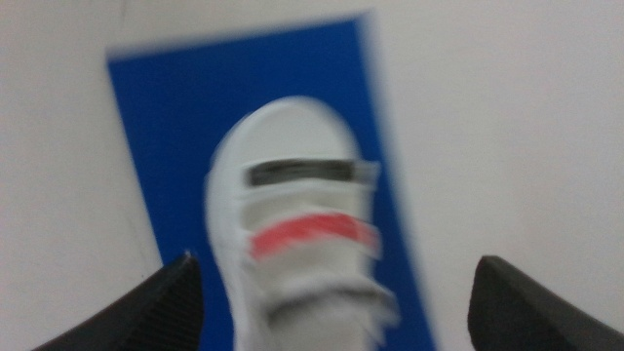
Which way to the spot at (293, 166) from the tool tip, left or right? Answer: left
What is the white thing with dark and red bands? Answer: It's a rounded white object that looks a bit like a sandal or slipper, but it's too blurry to be sure.
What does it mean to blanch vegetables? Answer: Boil briefly, then cool in ice water
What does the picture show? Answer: A blurry close-up of a banded white object on a blue rectangle, lying on a pale surface between two dark gripper fingers.
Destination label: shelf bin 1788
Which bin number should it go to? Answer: Bin 1788
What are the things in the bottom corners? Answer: They are the dark fingertips of the gripper.
